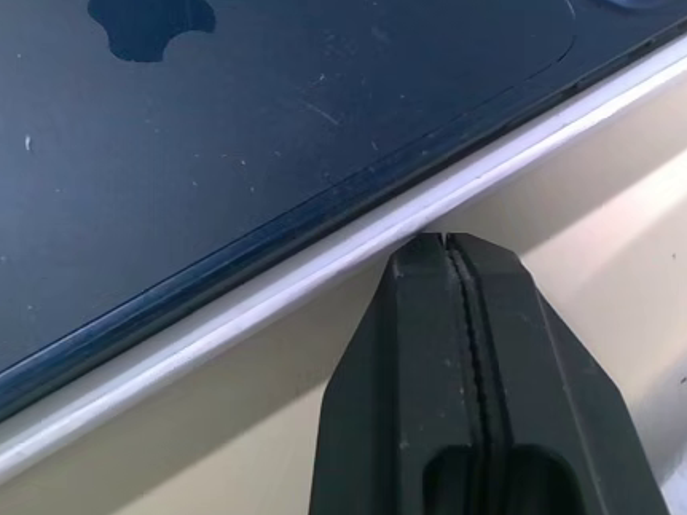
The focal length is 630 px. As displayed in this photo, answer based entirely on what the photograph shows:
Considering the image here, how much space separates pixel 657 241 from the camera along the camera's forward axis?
0.116 m

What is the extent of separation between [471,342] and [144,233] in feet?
0.143

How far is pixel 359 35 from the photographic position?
0.299 ft

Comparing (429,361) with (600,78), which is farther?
(600,78)

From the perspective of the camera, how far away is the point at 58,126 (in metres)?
0.087

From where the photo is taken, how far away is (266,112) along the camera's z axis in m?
0.088

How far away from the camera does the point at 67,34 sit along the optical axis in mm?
91

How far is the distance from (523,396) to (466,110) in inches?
1.75

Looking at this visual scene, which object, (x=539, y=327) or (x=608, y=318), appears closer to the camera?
(x=539, y=327)

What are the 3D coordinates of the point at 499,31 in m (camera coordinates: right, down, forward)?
(0.024, -0.034, 0.092)

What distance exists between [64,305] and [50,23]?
42 mm

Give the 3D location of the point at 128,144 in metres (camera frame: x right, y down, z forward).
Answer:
(-0.029, -0.015, 0.086)

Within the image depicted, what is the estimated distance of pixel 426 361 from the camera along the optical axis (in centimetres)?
6.6

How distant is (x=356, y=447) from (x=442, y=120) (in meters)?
0.048

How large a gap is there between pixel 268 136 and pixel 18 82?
3.6 cm

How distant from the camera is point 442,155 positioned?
0.088m

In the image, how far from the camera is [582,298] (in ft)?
0.370

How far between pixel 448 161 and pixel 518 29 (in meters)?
0.024

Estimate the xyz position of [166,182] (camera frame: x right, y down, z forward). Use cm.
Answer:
(-2.3, -1.0, 8.4)

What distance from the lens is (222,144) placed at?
0.283 ft
